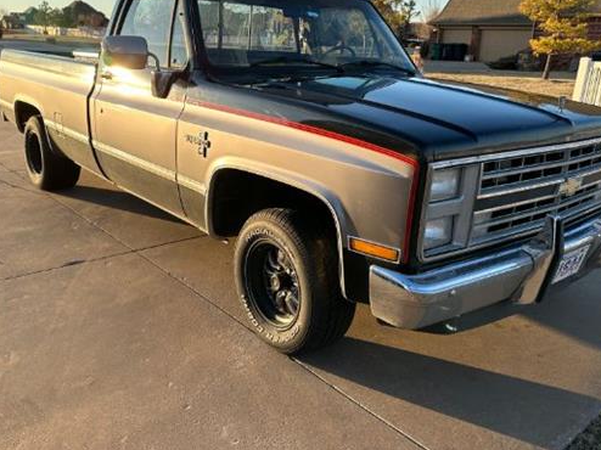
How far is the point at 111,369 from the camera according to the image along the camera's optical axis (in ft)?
9.59

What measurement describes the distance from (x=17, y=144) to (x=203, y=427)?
22.7ft

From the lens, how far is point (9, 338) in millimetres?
3141

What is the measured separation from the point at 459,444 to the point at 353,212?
3.61ft

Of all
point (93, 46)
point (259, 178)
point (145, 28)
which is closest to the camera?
point (259, 178)

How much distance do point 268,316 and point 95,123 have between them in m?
2.19

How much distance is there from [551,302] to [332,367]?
1.78m

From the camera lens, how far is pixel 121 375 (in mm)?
2881

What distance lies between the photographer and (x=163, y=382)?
283 centimetres

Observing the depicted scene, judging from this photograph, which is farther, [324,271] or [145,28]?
[145,28]

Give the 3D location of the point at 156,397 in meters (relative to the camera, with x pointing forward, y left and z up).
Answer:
(2.72, 0.68, -0.81)

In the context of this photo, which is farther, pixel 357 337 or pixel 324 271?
pixel 357 337

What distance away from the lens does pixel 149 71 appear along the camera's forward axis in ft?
12.2

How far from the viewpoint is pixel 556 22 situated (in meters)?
21.7

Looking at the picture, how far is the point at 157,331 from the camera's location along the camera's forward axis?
130 inches

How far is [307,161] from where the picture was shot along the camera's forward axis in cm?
262

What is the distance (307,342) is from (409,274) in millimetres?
791

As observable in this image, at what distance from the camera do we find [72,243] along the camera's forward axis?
14.8 ft

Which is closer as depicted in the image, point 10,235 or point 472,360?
point 472,360

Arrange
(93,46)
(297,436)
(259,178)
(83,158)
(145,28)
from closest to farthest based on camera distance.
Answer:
1. (297,436)
2. (259,178)
3. (145,28)
4. (83,158)
5. (93,46)

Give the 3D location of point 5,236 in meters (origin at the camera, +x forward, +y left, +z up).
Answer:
(4.60, 2.38, -0.09)

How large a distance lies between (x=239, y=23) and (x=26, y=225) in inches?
105

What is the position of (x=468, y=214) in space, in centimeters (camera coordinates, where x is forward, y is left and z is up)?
(247, -72, 5)
